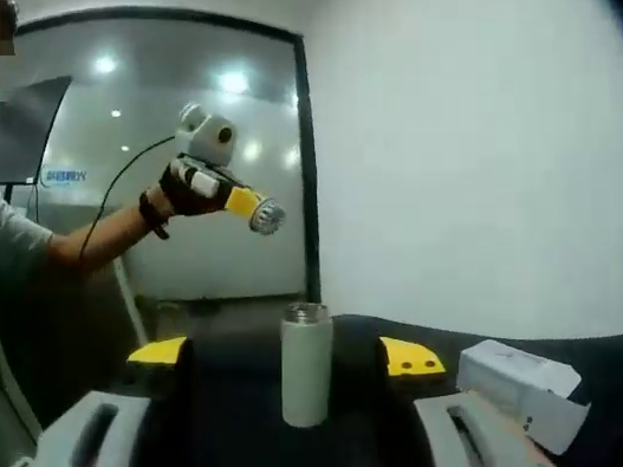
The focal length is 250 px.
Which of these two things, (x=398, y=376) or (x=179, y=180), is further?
(x=179, y=180)

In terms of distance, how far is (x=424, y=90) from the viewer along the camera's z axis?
24.31 inches

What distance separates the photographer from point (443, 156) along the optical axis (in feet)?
1.960

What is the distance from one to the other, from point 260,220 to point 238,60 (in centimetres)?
118.7

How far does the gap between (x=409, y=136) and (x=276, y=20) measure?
116.8cm

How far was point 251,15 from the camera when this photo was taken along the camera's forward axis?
3.304 feet

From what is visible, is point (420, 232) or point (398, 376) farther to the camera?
point (420, 232)

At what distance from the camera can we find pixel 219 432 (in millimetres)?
221

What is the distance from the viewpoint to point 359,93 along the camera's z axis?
0.859 m

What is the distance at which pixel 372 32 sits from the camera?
29.54 inches

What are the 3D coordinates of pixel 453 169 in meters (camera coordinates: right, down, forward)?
(0.384, -0.165, 0.576)

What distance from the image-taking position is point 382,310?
78.4cm

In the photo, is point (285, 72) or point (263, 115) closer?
point (263, 115)

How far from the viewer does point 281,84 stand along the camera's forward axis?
1.117 meters

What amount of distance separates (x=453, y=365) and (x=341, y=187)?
0.762 meters

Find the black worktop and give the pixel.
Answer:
[608,464]

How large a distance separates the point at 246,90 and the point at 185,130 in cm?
94.4

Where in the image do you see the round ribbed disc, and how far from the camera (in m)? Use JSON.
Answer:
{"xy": [267, 216], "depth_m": 0.239}

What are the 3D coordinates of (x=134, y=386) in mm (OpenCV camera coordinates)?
(-56, 52, 55)
